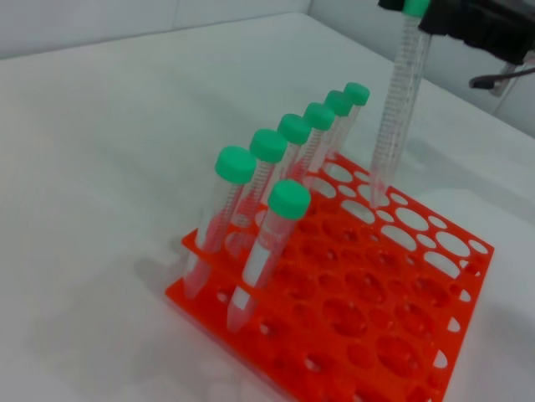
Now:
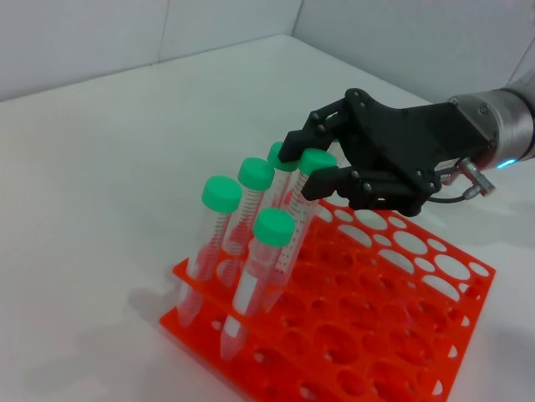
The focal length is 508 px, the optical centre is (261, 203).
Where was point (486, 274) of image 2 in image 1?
[485, 251]
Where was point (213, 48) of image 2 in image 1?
[228, 22]
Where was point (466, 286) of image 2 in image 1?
[466, 262]
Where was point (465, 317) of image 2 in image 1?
[466, 293]
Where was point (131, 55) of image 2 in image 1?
[147, 23]
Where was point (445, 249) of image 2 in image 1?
[445, 227]
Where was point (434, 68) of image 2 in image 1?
[448, 55]
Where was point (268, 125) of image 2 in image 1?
[279, 100]
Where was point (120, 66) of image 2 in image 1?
[136, 33]
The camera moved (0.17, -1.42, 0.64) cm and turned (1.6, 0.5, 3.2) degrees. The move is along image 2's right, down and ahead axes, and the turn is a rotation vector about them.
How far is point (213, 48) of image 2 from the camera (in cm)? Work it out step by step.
In image 1: (228, 22)
Lens distortion: small
Without the rotation = (228, 22) rotated by (-1.6, -0.5, -3.2) degrees = (214, 40)
Disparity in y = 40 - 48 = -8 px, too small to triangulate
Depth by eye ≈ 77.3 cm
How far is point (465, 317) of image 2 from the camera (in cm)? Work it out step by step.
In image 1: (466, 293)
Lens distortion: small
Without the rotation = (466, 293) rotated by (-1.6, -0.5, -3.2) degrees = (467, 296)
Disparity in y = 296 - 317 = -21 px
Pixels from centre = 296 - 203 = 93 px
Depth = (focal length × move down - pixels from centre × move ahead) / disparity = (508 × (-1.42) - 93 × 0.64) / (-21) = (-721.36 - 59.52) / (-21) = -780.88 / (-21) = 37.2 cm
